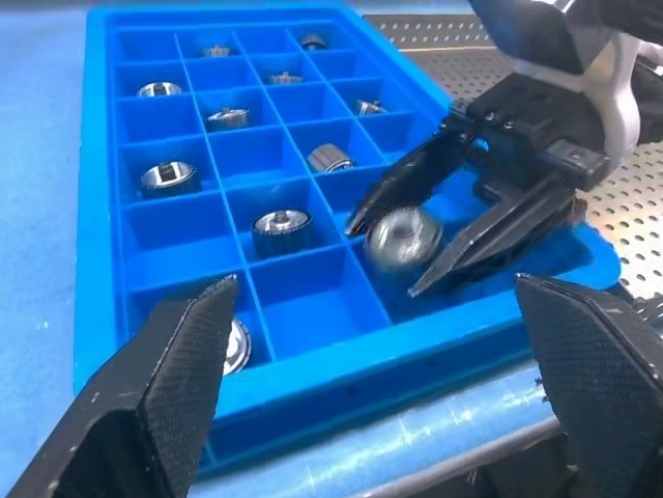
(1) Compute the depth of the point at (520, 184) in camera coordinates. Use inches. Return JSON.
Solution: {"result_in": 7.3}
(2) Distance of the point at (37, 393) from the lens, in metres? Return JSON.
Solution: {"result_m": 0.185}
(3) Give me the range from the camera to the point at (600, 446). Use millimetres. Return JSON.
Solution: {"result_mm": 71}
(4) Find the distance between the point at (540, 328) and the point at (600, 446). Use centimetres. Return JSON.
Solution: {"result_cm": 2.8}
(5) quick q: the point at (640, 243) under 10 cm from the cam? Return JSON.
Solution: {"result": false}
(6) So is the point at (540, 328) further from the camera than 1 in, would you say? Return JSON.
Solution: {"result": true}
